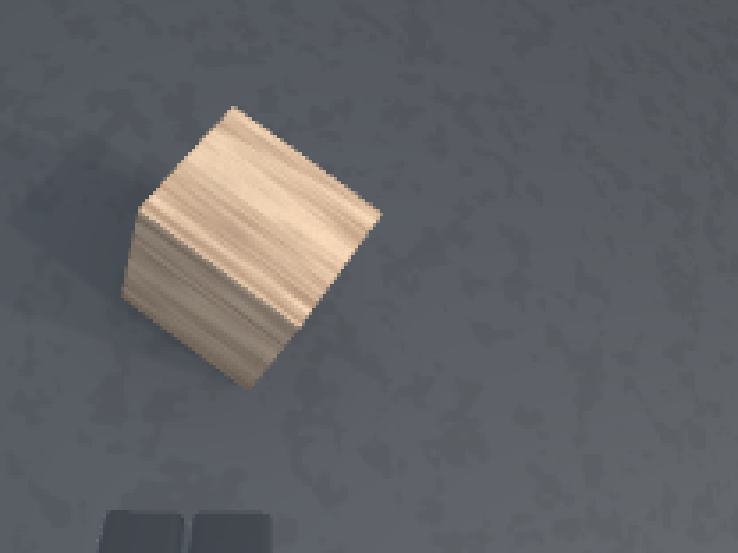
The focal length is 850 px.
Depth check: is the surface at (360, 12) in front of the block at (243, 246) from the camera's point of view? no
Find which of the surface at (129, 480) and the surface at (427, 157) lies farther from the camera. Tell me briefly. The surface at (427, 157) is further.
How far from the camera would you say the surface at (633, 356) is? Tell me briefly. About 28 centimetres.
Not the pixel distance, the real one: how far is the surface at (360, 12) from the block at (243, 246)? Tell me briefly. Around 14 centimetres, point to point.
